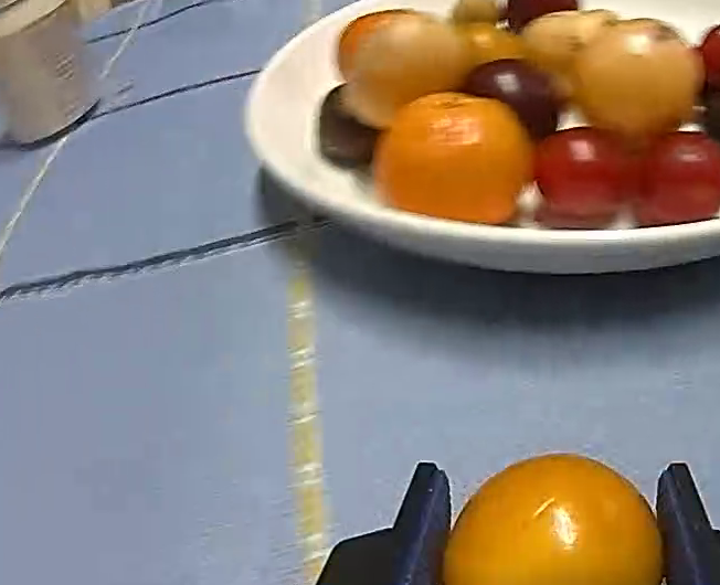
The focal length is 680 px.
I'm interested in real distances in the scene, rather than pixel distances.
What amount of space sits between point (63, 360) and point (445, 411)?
14.1cm

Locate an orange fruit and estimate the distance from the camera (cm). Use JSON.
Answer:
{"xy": [552, 559], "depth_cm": 9.7}

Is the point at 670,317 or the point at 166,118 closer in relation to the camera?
the point at 670,317

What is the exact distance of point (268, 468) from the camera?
6.99 inches

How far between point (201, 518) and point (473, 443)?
0.075 meters

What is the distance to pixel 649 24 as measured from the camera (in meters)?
0.187

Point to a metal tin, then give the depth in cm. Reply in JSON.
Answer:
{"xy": [39, 73], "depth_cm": 35.6}

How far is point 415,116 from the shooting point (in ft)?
0.658

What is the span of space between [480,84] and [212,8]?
0.356m

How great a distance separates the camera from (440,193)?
0.639ft

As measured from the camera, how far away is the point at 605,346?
18.3cm

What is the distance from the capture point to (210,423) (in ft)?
0.637

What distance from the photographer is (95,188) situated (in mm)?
317

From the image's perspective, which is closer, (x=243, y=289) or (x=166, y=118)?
(x=243, y=289)

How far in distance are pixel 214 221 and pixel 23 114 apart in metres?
0.196

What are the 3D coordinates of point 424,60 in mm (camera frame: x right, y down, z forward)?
(18, -75, 212)

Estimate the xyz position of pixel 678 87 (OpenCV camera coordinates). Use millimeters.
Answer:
(95, -65, 185)

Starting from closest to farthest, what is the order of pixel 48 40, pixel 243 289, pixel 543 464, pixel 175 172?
1. pixel 543 464
2. pixel 243 289
3. pixel 175 172
4. pixel 48 40

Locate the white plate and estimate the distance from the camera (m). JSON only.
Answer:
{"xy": [442, 234], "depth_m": 0.176}

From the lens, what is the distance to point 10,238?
0.302m
